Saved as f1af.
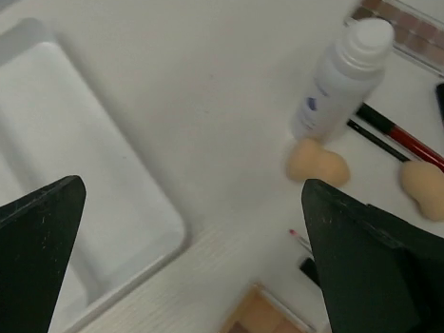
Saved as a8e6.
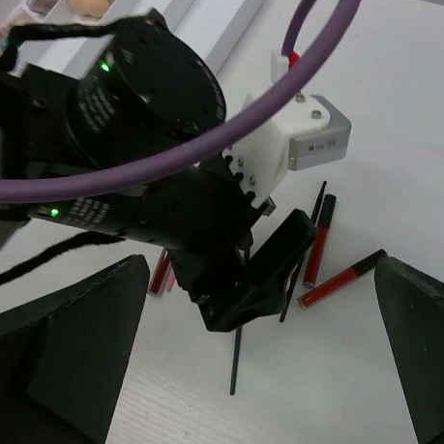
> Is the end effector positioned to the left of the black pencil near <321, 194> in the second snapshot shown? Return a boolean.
True
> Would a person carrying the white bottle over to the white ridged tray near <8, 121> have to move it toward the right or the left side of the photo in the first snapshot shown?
left
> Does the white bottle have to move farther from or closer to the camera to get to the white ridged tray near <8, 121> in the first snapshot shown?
farther
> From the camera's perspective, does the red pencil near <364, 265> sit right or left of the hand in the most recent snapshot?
right
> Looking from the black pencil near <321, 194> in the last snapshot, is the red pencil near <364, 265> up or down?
down
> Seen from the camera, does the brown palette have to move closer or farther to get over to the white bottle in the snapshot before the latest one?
closer
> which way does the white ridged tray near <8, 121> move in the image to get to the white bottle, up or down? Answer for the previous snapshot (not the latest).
up
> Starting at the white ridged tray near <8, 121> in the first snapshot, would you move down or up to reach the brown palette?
up
